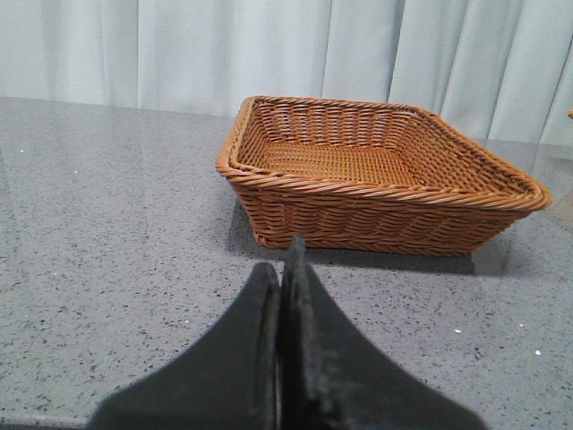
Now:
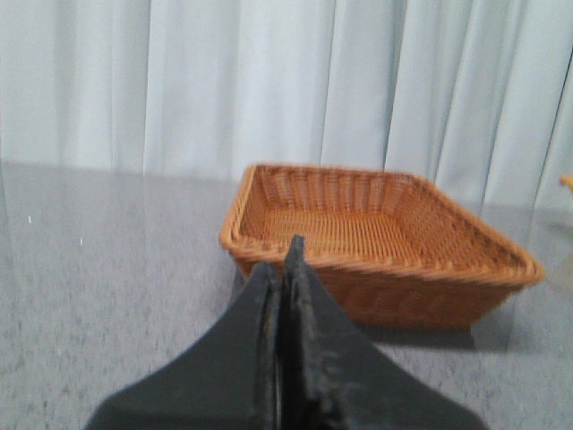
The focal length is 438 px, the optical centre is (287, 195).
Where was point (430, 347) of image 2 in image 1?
[430, 271]
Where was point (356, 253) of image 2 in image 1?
[358, 182]
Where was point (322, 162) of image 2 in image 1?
[323, 96]
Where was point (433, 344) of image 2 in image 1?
[434, 268]
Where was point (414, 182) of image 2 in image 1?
[418, 113]
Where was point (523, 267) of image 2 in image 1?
[531, 192]
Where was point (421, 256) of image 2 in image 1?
[424, 185]
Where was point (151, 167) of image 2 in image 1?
[146, 102]
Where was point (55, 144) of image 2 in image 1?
[45, 77]
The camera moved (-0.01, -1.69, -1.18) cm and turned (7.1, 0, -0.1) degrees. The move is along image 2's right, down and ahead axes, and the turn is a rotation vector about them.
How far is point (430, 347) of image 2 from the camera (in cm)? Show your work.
Same point in image 1: (430, 271)
Lens distortion: small
With the camera's turn undone = (430, 271) rotated by (-7.1, 0, 0.1) degrees = (434, 329)
Shift in y = 329 − 347 = -18 px
Pixels from centre = 329 − 195 = 134 px
Depth = (focal length × move down − pixels from centre × move ahead) / shift = (438 × (-1.69) − 134 × (-1.18)) / (-18) = (-740.22 − (-158.12)) / (-18) = -582.1 / (-18) = 32.3 cm
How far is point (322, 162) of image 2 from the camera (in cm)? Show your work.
Same point in image 1: (323, 96)
Lens distortion: small
With the camera's turn undone = (323, 96) rotated by (-7.1, 0, 0.1) degrees = (322, 152)
Shift in y = 152 − 162 = -10 px
Pixels from centre = 152 − 195 = -43 px
Depth = (focal length × move down − pixels from centre × move ahead) / shift = (438 × (-1.69) − (-43) × (-1.18)) / (-10) = (-740.22 − 50.74) / (-10) = -790.96 / (-10) = 79.1 cm
